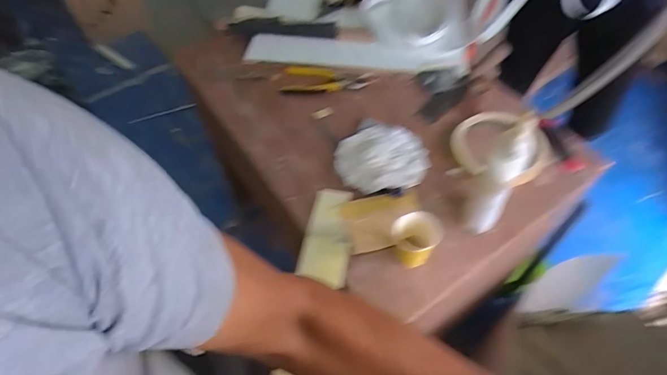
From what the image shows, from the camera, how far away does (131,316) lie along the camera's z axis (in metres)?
0.196

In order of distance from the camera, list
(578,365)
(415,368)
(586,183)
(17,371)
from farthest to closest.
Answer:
(578,365)
(586,183)
(415,368)
(17,371)

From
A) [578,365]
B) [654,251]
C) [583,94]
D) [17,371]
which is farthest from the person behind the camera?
[654,251]

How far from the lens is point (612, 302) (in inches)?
54.34

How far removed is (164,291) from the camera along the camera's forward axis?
209 millimetres

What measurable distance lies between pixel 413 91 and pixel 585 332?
2.357ft

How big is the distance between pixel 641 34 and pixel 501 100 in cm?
38.7

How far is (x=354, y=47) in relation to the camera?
1.125 metres

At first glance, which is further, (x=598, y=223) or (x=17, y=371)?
(x=598, y=223)

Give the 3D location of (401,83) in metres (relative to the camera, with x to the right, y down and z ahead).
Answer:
(0.170, -0.260, 0.989)

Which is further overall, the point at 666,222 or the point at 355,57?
the point at 666,222

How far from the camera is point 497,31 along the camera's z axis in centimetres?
95.9

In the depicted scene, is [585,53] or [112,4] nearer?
[585,53]

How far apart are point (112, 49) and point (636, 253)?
284.9 cm

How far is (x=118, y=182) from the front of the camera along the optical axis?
18.7 centimetres

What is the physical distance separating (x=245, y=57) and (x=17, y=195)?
1.002 meters

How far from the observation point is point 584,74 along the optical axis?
1176 mm

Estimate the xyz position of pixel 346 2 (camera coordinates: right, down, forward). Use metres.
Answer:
(0.036, -0.525, 1.126)

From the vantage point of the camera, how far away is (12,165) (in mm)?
143

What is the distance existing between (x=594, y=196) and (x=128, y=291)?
191.2cm

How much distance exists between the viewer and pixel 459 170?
0.822m

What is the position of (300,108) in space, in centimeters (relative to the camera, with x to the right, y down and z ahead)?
(-7.9, -19.3, 96.3)

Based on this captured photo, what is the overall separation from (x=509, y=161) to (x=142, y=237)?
530 millimetres
